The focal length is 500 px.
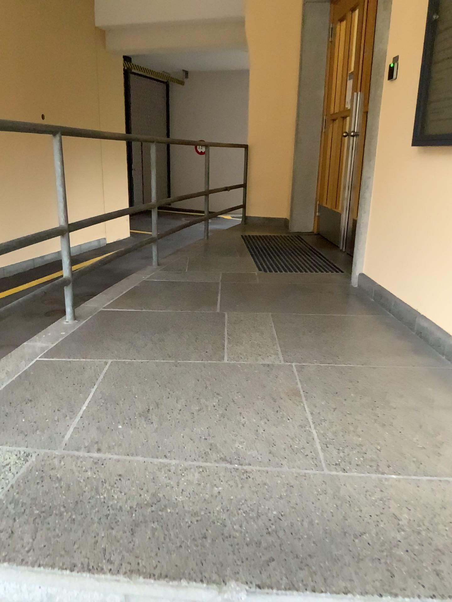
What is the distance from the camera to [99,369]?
1.98 m

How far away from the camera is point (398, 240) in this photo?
2.76 m

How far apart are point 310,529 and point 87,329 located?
156 centimetres

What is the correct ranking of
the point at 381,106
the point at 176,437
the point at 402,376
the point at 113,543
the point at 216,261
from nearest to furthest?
the point at 113,543 → the point at 176,437 → the point at 402,376 → the point at 381,106 → the point at 216,261

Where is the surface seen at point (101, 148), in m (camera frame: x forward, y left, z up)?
(2.91, 0.72, 0.85)

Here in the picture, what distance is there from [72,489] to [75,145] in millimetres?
1784

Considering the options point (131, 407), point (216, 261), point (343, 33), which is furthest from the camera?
point (343, 33)

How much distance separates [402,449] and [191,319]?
4.42 feet

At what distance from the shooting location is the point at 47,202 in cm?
221

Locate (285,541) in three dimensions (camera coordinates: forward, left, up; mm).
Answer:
(1118, -134, -551)

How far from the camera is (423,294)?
2447 mm

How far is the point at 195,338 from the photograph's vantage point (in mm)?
2320

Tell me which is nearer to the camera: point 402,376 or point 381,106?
point 402,376

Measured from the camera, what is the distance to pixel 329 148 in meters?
4.74

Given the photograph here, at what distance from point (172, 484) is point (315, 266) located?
2.80 metres

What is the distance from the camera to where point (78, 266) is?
2.53 meters

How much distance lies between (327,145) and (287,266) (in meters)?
1.61

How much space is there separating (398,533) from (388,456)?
31 cm

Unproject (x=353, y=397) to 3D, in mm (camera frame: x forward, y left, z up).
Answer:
(1783, -456, -368)

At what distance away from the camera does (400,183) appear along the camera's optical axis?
2.73 meters

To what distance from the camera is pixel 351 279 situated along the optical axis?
3.38 m

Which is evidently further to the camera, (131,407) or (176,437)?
(131,407)

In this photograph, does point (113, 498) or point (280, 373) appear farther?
point (280, 373)
